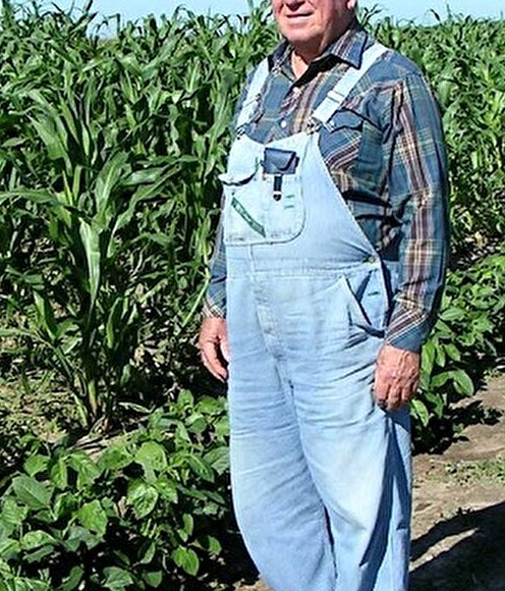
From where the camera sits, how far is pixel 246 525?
371cm

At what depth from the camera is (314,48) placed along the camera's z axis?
334 centimetres

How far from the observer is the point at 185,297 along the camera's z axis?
251 inches

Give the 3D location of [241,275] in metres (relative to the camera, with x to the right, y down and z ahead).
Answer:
(-0.03, -0.05, 3.48)

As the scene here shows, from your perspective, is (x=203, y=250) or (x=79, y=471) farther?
(x=203, y=250)

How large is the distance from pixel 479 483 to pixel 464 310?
1634 millimetres

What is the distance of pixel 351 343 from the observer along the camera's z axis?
11.1ft

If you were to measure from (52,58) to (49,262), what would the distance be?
3.68 meters

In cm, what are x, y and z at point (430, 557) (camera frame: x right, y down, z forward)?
(62, 92, 484)

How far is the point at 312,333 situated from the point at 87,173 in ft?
9.04

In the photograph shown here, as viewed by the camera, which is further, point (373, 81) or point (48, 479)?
point (48, 479)

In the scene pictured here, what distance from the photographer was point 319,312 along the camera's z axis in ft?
11.0

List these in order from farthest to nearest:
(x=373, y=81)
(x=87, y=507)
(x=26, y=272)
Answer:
1. (x=26, y=272)
2. (x=87, y=507)
3. (x=373, y=81)

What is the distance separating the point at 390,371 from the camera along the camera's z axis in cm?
333

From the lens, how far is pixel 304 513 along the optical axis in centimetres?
365

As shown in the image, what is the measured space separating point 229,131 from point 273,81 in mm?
3265

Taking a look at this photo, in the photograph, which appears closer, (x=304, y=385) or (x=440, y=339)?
(x=304, y=385)

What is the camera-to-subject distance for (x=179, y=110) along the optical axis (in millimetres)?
6822

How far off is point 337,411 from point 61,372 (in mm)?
2704

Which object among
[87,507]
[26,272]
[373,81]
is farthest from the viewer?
[26,272]

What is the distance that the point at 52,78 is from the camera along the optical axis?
761 cm

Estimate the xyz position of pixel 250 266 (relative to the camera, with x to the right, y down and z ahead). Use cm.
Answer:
(0, -7, 343)

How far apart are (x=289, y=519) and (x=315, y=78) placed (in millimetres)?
1150
